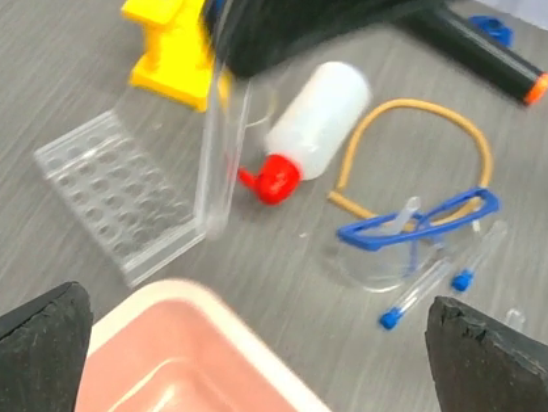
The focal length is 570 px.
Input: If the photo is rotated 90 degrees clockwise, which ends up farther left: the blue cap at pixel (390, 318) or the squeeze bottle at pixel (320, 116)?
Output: the blue cap
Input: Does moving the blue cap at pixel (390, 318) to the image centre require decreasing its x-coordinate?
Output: yes
